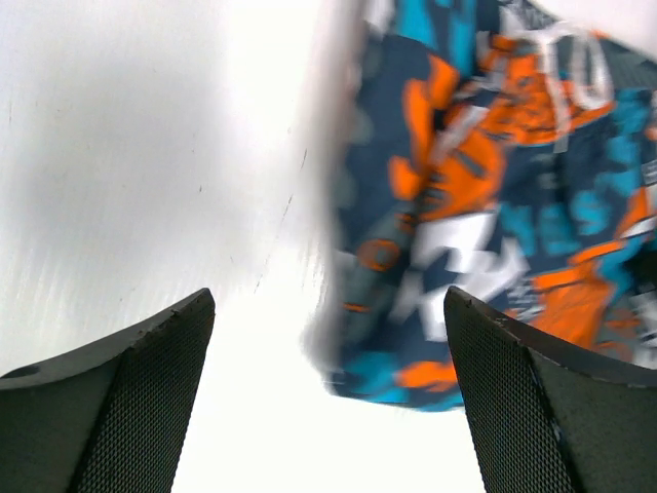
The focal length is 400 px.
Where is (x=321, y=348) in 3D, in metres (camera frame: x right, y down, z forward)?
(-0.005, 0.056, 0.226)

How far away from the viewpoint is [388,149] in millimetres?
195

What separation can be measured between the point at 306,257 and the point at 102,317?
0.102 m

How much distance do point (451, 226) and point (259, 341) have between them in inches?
4.58

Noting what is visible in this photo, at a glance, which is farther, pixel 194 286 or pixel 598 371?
pixel 194 286

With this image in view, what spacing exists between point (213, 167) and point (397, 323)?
12.1 cm

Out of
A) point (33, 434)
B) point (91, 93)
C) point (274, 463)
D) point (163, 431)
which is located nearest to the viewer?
point (33, 434)

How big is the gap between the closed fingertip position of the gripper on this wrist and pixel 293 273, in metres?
0.067

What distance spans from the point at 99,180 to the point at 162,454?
12.4cm

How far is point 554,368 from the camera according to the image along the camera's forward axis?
77 millimetres

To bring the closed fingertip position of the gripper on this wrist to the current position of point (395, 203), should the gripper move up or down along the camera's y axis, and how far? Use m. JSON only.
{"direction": "up", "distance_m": 0.041}

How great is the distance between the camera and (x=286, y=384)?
221mm

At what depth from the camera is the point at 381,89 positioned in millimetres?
192

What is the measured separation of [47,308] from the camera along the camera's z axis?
174 millimetres

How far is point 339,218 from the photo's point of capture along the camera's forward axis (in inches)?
8.35

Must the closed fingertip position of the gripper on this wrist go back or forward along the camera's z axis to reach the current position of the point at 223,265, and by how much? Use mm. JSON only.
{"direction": "forward", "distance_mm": 50}

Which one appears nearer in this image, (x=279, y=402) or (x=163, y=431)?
(x=163, y=431)

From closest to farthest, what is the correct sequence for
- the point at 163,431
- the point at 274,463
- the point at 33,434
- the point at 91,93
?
the point at 33,434
the point at 163,431
the point at 91,93
the point at 274,463

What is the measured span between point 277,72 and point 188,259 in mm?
103

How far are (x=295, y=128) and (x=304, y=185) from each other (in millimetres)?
29

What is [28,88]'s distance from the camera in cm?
16.2

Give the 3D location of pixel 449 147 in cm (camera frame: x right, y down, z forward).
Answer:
(6.0, -5.2, 20.2)

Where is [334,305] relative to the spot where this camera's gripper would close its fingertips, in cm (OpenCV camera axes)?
(0.4, 1.4, 7.6)

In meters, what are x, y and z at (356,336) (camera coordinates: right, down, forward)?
(0.014, 0.047, 0.216)

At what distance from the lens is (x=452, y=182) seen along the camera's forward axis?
0.202 metres

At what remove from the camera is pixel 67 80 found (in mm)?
167

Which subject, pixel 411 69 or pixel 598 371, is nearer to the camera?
pixel 598 371
